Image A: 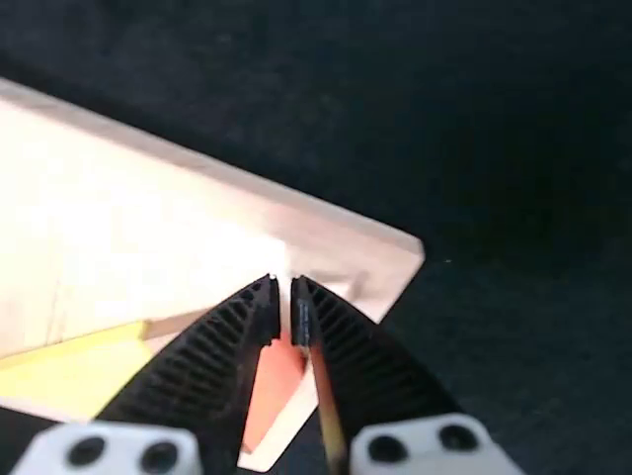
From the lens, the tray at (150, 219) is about 4.7 inches away.
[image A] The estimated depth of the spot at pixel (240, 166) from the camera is 4.4 inches.
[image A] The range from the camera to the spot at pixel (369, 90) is 4.0 inches.
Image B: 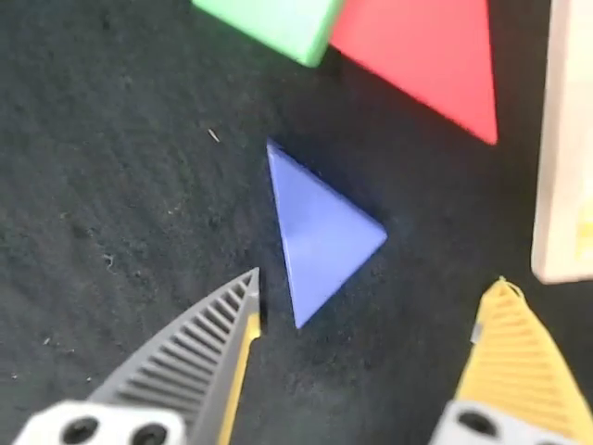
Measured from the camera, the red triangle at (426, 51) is 4.5 inches away.
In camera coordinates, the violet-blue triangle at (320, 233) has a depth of 5.3 inches.
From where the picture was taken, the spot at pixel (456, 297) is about 6.3 inches away.
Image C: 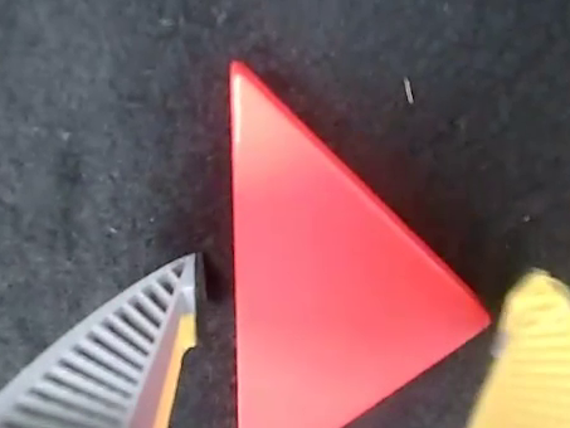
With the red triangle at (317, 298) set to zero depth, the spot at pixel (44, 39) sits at -0.9 inches.
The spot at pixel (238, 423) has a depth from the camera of 5.2 inches.
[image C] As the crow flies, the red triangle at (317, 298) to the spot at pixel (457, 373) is 1.6 inches.
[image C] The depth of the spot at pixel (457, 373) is 5.3 inches.
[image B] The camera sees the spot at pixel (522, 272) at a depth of 6.1 inches.
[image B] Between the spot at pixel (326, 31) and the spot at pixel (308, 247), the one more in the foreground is the spot at pixel (326, 31).
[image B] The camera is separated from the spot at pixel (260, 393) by 7.2 inches.
